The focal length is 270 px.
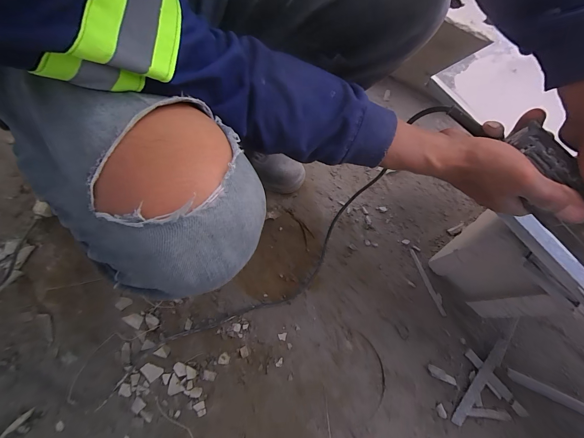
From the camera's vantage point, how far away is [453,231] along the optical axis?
618 mm

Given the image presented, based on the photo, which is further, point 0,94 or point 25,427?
point 25,427

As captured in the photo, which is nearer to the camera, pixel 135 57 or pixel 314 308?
pixel 135 57

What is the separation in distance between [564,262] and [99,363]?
29.85 inches

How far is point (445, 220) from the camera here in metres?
0.63

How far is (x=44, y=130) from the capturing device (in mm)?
176

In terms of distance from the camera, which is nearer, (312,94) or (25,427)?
(312,94)

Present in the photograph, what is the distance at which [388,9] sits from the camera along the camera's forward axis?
0.29 m

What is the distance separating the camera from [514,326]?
1.801ft

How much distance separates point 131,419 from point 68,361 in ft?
0.54

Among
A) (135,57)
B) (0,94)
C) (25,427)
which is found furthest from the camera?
(25,427)

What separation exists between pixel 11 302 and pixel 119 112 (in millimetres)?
607

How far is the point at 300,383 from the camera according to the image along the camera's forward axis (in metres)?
0.50

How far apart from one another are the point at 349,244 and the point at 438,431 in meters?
0.37

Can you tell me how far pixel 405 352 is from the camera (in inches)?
20.51

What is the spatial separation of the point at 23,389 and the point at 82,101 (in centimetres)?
60.1

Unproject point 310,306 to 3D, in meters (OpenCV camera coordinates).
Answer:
(0.038, 0.180, 0.552)

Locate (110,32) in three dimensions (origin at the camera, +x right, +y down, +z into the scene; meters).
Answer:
(-0.101, -0.104, 0.151)

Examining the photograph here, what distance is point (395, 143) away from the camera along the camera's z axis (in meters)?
0.28

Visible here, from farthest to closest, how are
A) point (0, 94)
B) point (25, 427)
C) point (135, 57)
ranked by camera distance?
point (25, 427), point (0, 94), point (135, 57)

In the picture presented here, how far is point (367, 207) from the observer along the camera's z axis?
2.058ft

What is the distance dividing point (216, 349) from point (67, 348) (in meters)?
0.28

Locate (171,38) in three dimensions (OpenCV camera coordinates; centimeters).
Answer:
(-8.1, -12.1, 18.1)
